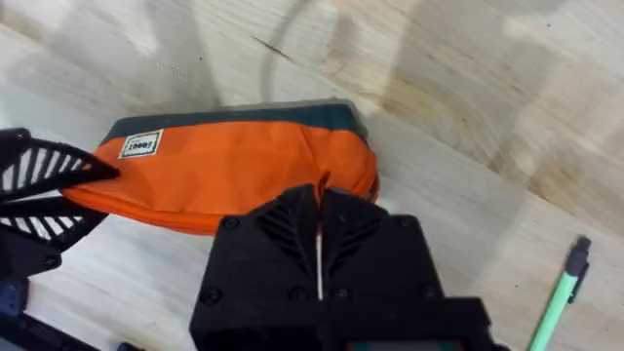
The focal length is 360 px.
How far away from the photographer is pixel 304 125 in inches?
9.54

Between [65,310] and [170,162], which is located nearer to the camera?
[170,162]

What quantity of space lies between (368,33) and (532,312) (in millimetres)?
283

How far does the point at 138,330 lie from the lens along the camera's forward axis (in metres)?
0.43

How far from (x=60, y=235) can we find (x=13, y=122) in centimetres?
17.5

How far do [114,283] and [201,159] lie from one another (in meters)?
0.26

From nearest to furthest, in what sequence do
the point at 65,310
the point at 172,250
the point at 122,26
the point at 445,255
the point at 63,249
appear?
the point at 63,249
the point at 122,26
the point at 445,255
the point at 172,250
the point at 65,310

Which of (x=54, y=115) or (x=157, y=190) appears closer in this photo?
(x=157, y=190)

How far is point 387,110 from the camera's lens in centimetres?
26.5

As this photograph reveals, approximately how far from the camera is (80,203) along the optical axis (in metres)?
0.23

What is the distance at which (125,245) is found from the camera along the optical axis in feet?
1.22

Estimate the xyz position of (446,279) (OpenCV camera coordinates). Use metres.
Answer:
(0.116, 0.098, 0.320)

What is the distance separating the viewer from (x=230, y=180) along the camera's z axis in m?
0.22

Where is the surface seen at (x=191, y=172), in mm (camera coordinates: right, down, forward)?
(-82, 1, 234)

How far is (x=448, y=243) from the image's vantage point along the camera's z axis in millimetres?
304

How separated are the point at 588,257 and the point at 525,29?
19.2cm

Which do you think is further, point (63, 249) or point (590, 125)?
point (590, 125)

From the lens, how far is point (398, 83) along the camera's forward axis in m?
0.26

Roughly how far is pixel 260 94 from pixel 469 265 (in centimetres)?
22.9

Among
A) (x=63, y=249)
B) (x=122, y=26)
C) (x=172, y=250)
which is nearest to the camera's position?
(x=63, y=249)

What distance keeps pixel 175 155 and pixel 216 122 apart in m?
0.04

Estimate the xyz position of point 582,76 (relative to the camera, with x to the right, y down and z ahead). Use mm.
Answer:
(175, -62, 234)

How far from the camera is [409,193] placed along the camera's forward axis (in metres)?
0.29
